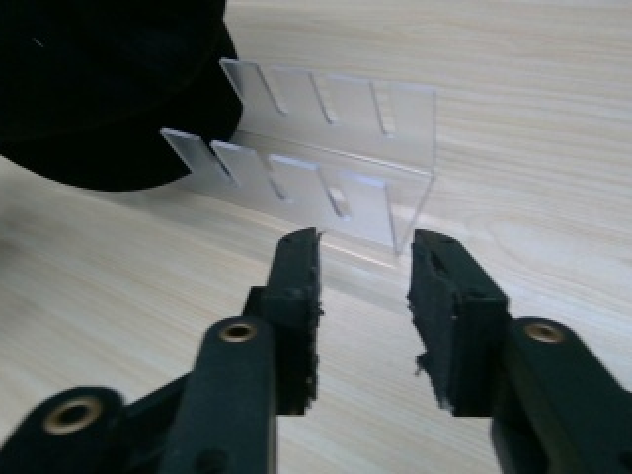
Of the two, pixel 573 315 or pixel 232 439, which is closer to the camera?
pixel 232 439

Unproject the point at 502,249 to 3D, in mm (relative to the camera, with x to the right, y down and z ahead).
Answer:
(105, 7, 238)

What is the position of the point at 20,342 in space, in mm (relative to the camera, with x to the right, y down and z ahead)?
(-187, 67, 276)

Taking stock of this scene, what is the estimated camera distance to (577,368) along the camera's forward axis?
0.202ft

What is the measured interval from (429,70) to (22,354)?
34.1cm

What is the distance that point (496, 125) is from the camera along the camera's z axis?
28.4 centimetres

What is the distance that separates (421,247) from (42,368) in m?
0.262

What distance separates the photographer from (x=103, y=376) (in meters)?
0.251

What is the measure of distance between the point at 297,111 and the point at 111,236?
15.8cm

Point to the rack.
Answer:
(324, 168)

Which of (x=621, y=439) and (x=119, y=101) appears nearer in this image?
(x=621, y=439)

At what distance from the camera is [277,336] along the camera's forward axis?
0.078 m

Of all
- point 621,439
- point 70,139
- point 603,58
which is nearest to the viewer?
point 621,439

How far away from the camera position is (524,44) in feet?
1.042

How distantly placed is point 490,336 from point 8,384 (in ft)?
0.964

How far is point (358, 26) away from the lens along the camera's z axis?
14.78 inches

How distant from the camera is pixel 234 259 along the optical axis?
0.898 ft

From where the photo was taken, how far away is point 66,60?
195 millimetres
